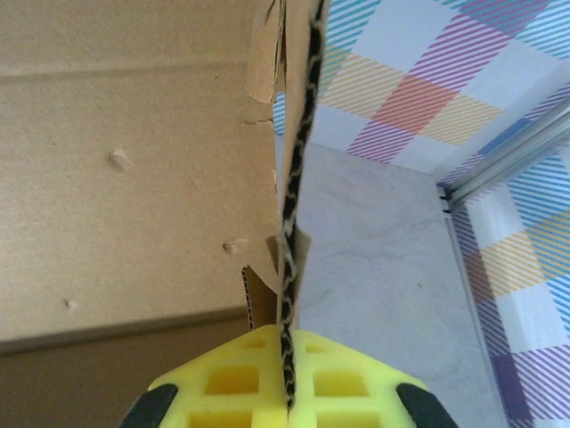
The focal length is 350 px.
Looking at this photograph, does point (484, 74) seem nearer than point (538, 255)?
Yes

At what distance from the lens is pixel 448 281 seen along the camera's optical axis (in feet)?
1.77

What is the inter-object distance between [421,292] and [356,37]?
1.176 feet

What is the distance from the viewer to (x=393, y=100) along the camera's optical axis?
501mm

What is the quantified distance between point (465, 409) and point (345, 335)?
0.19 metres

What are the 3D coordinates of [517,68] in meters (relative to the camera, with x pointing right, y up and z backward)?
(0.312, 0.193, -0.456)

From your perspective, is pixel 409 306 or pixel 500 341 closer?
pixel 409 306

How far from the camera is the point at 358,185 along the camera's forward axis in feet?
1.86

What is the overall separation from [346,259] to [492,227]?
1.004ft

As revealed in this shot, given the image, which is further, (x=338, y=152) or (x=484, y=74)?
(x=338, y=152)

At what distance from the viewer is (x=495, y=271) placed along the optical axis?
588mm

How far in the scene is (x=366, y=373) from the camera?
0.07 metres

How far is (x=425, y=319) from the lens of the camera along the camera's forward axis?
1.603 feet

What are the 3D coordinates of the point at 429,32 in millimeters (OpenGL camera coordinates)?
(178, 218, -414)

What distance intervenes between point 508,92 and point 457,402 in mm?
426

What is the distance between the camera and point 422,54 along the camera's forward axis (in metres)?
0.44

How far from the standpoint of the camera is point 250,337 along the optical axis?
0.278 feet
